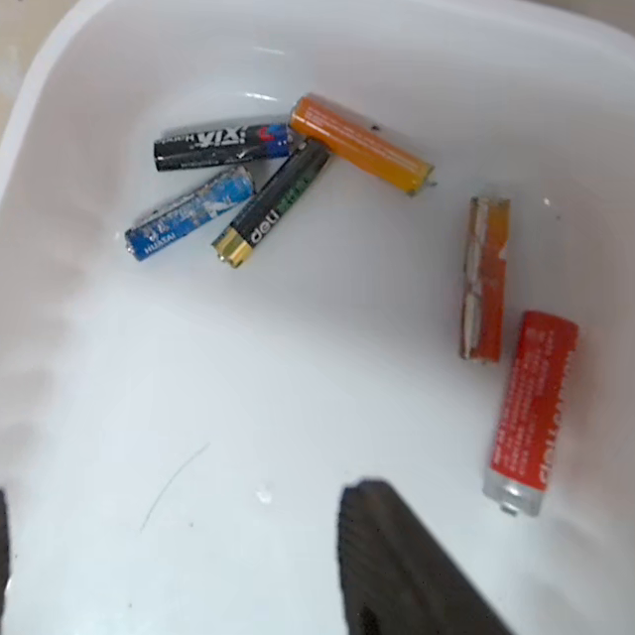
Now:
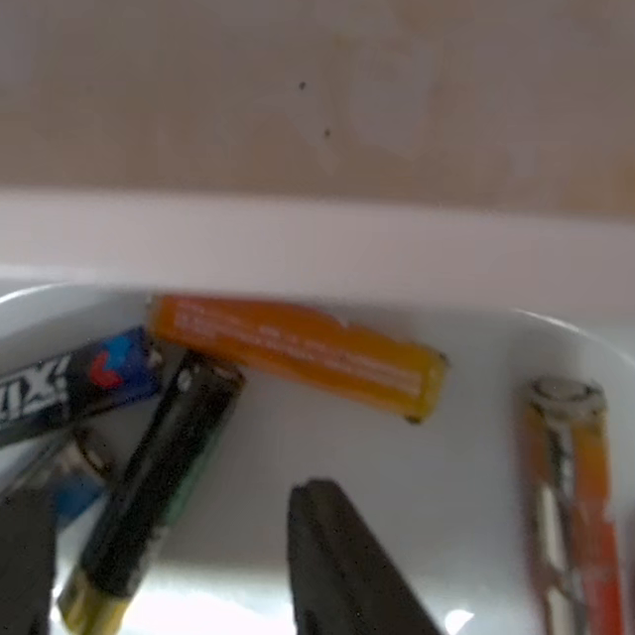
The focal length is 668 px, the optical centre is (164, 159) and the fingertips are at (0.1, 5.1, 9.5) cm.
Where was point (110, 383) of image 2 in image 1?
[267, 138]
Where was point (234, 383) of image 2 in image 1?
[327, 156]
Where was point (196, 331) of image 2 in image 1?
[314, 124]
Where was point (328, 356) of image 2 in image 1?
[375, 148]
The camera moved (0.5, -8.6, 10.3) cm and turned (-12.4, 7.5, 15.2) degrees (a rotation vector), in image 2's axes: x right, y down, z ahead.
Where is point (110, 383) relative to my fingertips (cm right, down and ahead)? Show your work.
Same point in image 1: (267, 138)
Lens distortion: small
Corrected for the turn = (267, 138) rotated by (12.4, -7.5, -15.2) degrees = (153, -23)
Shift in y = -23 − 383 = -406 px
Pixels from centre = -23 − 159 = -182 px
Depth = (focal length × move down − pixels from centre × move ahead) ÷ shift = (668 × (-8.6) − (-182) × 10.3) ÷ (-406) = (-5744.8 − (-1874.6)) ÷ (-406) = -3870.2 ÷ (-406) = 9.5 cm
Right of the camera ≈ -0.8 cm
Down from the camera ≈ 3.0 cm
Offset = (right, down, depth) − fingertips = (-0.8, 3.0, 9.5) − (0.1, 5.1, 9.5) = (-0.9, -2.1, 0.0) cm
Between the fingers? no
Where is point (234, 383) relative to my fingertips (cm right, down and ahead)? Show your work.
Same point in image 1: (327, 156)
Lens distortion: small
Corrected for the turn = (327, 156) rotated by (12.4, -7.5, -15.2) degrees = (215, -20)
Shift in y = -20 − 383 = -403 px
Pixels from centre = -20 − 159 = -179 px
Depth = (focal length × move down − pixels from centre × move ahead) ÷ shift = (668 × (-8.6) − (-179) × 10.3) ÷ (-403) = (-5744.8 − (-1843.7)) ÷ (-403) = -3901.1 ÷ (-403) = 9.7 cm
Right of the camera ≈ 1.0 cm
Down from the camera ≈ 3.0 cm
Offset = (right, down, depth) − fingertips = (1.0, 3.0, 9.7) − (0.1, 5.1, 9.5) = (0.9, -2.1, 0.2) cm
Between the fingers? maybe
